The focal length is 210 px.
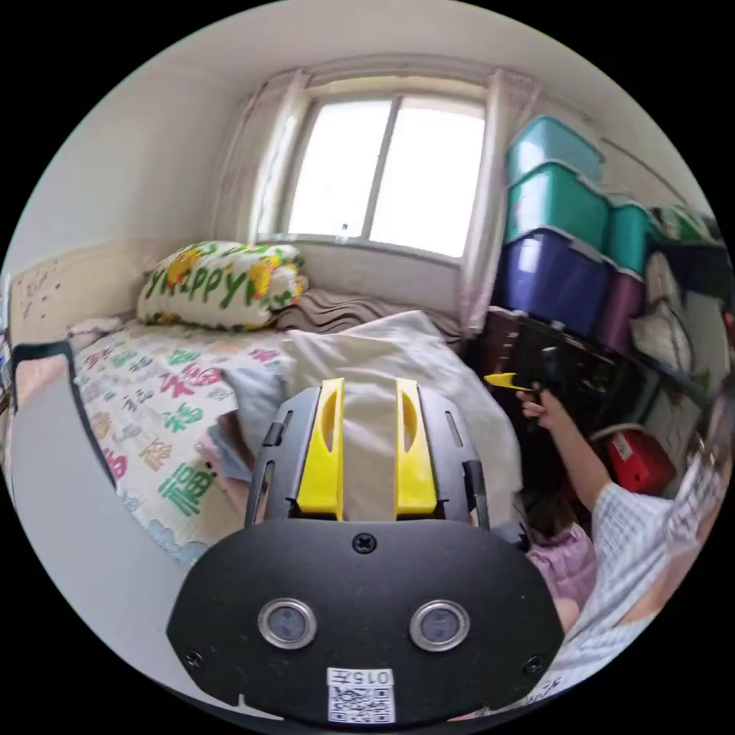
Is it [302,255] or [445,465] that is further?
[302,255]

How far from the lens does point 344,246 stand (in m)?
1.206

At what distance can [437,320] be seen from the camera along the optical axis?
1.111 metres

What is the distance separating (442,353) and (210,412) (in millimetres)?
532

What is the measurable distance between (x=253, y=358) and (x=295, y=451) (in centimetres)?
78.0

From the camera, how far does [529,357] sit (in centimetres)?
65.2

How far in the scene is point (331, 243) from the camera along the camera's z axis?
3.966 feet

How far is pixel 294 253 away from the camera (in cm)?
112.0

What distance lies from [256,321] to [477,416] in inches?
41.16

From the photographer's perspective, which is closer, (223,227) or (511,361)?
(511,361)

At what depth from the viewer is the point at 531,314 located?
2.108 feet

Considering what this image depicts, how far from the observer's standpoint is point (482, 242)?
34.91 inches

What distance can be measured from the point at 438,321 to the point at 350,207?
1.064m

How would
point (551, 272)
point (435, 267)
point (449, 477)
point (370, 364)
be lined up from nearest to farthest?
point (449, 477)
point (370, 364)
point (551, 272)
point (435, 267)

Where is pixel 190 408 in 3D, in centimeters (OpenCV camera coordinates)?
(-45.7, 8.1, 42.4)

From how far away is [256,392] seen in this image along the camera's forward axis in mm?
263

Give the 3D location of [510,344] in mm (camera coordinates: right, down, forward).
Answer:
(496, -114, 673)

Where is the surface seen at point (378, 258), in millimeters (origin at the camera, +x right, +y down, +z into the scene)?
(42, -714, 1197)

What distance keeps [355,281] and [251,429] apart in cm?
121.7

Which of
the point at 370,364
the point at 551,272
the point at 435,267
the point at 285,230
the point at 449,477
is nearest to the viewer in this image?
the point at 449,477

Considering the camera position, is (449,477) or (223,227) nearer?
(449,477)

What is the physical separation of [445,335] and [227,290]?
43.83 inches

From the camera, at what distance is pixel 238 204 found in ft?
3.613
